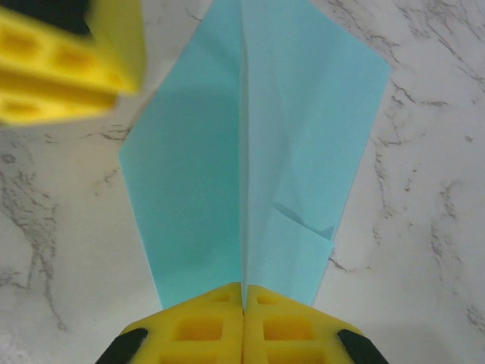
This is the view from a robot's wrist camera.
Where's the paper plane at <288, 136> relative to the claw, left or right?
right
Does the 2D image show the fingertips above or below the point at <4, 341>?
above
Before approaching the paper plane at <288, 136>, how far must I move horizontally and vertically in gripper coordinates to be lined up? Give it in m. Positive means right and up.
0.019, 0.035
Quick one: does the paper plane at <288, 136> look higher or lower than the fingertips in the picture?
higher
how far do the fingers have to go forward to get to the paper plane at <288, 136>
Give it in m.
0.062
